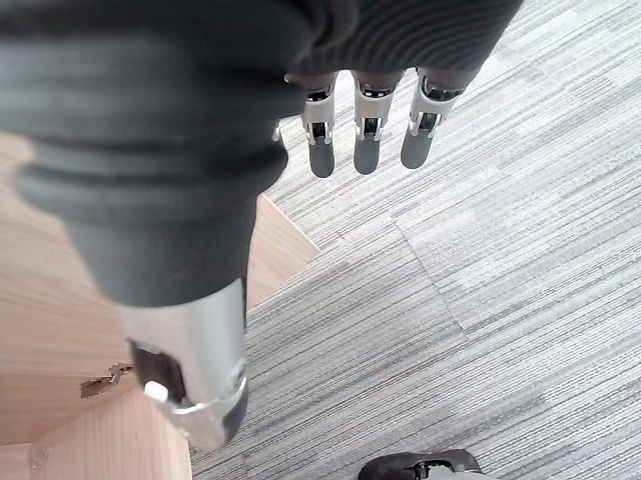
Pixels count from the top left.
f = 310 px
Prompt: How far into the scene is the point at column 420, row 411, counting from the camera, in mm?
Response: Approx. 481 mm.

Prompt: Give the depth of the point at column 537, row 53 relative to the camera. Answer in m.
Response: Approx. 0.632 m.

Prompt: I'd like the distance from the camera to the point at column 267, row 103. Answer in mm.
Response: Approx. 53 mm.

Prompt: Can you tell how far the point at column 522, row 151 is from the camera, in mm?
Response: Approx. 575 mm.

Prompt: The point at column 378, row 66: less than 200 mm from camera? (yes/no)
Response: Yes.

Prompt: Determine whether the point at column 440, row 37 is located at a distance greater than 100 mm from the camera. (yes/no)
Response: No.

